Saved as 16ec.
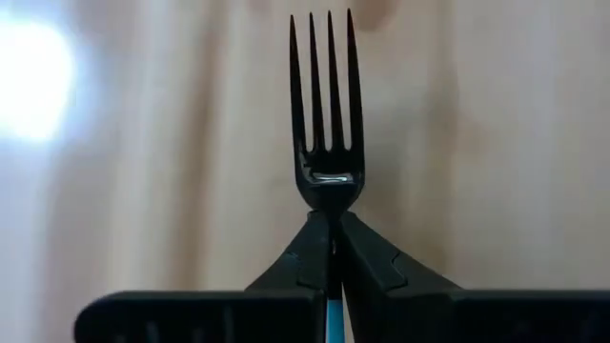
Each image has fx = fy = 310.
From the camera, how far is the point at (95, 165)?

0.141 m

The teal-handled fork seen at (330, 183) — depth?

0.099 m

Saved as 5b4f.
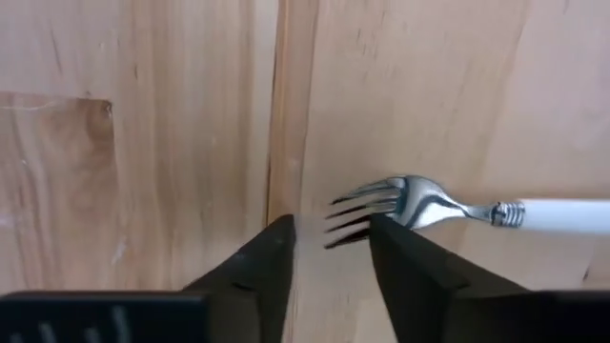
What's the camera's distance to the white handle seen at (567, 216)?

0.127 m

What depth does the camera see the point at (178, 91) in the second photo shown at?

0.087 m

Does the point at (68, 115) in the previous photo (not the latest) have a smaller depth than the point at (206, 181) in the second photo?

no

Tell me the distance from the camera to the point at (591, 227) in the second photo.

0.133 m

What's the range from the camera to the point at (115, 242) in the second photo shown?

0.094 m

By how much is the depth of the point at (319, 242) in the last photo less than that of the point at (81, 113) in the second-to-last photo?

0.033 m

